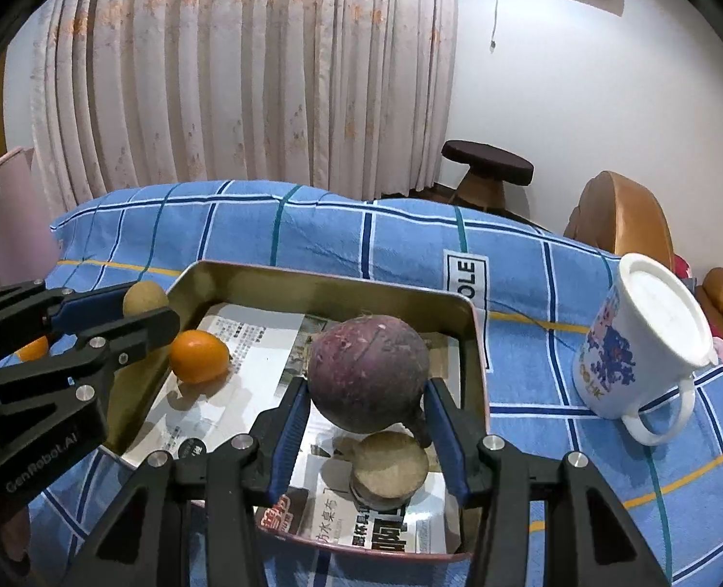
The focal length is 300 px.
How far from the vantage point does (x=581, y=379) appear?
169 millimetres

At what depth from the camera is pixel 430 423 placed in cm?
10.0

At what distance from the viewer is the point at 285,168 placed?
1.227 metres

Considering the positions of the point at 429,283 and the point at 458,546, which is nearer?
the point at 458,546

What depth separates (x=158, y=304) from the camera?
0.386 ft

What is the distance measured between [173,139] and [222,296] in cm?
96.3

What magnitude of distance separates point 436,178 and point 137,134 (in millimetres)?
2129

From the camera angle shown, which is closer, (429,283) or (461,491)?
(461,491)

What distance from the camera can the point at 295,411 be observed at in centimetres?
9.3

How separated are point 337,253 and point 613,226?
101.5cm

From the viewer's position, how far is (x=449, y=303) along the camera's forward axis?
0.182 metres

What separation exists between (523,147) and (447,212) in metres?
2.121

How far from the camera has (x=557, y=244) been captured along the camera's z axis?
21.8 centimetres

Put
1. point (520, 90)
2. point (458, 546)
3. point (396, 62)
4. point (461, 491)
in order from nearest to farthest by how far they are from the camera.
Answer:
point (461, 491) < point (458, 546) < point (396, 62) < point (520, 90)

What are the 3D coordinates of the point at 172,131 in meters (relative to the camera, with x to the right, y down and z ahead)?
(-0.656, -0.573, 0.768)

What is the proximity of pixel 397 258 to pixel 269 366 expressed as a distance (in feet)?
0.389

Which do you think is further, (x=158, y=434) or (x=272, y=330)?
(x=272, y=330)

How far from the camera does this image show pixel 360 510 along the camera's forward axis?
115 millimetres

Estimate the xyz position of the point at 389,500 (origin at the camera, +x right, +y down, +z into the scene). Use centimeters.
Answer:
(1.1, 8.5, 10.0)

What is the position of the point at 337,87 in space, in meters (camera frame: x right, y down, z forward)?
(-0.118, -0.993, 1.177)

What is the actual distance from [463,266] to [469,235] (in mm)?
30

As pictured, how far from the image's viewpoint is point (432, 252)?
0.715 feet

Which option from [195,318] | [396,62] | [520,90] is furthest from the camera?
[520,90]
